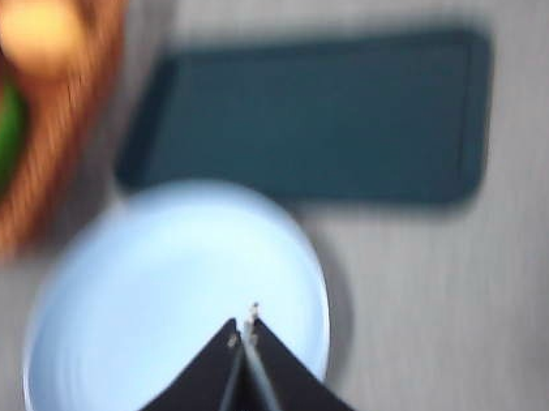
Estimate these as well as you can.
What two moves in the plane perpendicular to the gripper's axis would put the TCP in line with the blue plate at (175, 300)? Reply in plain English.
To line the gripper up with the blue plate at (175, 300) in its own frame, it should move 4.6 cm to the left and 12.4 cm down.
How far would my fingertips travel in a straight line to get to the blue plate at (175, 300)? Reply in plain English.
The blue plate is located 27.2 cm from the end effector's fingertips.
